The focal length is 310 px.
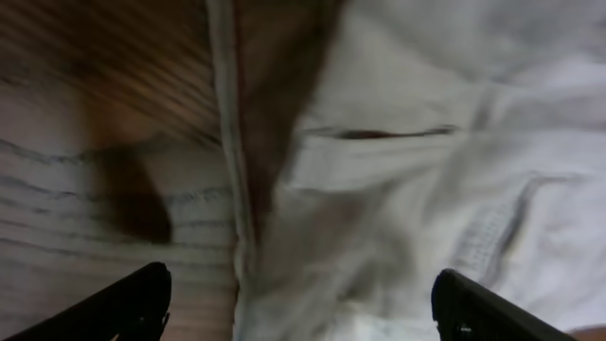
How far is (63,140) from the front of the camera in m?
0.080

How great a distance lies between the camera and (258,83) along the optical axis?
0.291ft

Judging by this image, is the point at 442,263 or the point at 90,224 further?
the point at 442,263

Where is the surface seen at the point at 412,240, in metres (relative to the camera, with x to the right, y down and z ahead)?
(0.050, 0.032, 0.143)

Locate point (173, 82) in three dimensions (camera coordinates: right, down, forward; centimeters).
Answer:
(-3.5, -2.4, 8.2)

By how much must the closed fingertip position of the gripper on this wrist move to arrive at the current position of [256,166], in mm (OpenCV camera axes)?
(-15, -35, 5)

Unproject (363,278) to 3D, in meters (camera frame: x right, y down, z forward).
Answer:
(0.028, 0.050, 0.145)

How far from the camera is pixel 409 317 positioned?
6.86 inches

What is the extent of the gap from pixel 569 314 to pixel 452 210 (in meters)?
0.208

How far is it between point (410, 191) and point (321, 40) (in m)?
0.072

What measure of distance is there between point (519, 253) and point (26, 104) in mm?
230

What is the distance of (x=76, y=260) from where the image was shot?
9.6 cm

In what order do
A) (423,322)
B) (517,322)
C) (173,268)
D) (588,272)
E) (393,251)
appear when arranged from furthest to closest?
(588,272) → (423,322) → (393,251) → (173,268) → (517,322)

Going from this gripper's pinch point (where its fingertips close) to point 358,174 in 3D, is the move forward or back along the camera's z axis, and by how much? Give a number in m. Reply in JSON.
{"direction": "forward", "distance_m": 0.020}

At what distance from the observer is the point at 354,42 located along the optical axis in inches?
3.58

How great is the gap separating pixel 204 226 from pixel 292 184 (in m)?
0.033

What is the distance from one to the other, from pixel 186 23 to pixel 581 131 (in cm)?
17.6

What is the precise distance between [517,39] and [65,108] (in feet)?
0.470

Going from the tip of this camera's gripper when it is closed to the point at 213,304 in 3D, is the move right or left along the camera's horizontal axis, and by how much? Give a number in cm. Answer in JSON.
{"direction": "left", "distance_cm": 3.6}

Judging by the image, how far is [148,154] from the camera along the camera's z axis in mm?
88

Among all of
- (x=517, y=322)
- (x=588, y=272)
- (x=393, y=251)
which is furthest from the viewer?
(x=588, y=272)

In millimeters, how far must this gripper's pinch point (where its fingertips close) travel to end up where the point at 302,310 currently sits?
56

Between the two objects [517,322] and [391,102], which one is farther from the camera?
[391,102]

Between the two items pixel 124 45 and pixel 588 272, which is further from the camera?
pixel 588 272

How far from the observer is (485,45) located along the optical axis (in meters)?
0.105

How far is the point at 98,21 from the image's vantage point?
0.233 ft

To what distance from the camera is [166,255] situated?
106mm
